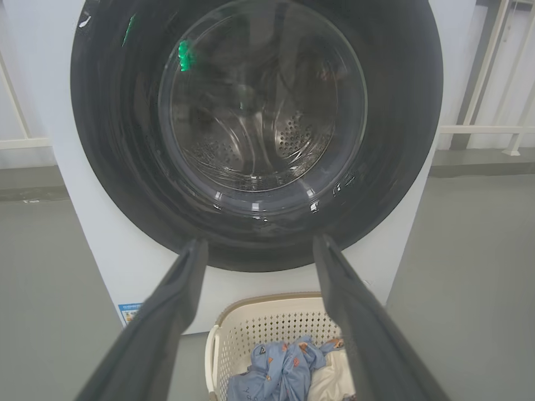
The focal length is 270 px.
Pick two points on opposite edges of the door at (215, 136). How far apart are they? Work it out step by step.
Physical size ≈ 48.5 cm
Endpoints: (79, 136), (434, 136)
Size in pixels = 434 - 79 = 355 px
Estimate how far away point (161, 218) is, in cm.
41.5
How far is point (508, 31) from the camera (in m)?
1.240
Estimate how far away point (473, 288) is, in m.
0.745
